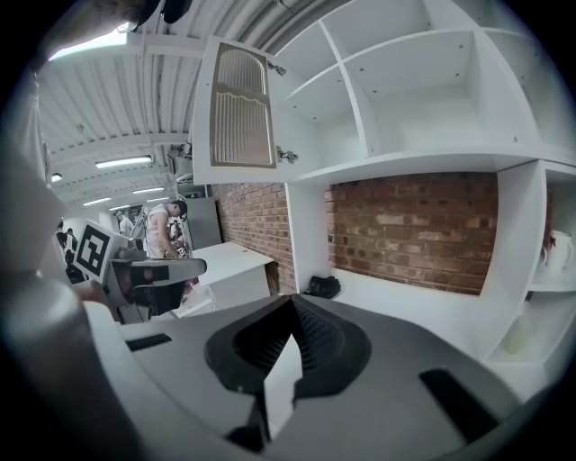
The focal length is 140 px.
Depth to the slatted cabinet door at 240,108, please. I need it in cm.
33.5
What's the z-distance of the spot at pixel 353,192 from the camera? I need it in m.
0.606
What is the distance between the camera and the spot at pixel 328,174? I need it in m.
0.385
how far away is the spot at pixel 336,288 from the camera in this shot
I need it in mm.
576
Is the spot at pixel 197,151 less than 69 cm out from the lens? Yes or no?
yes
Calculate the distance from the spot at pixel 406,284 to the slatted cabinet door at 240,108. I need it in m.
0.947
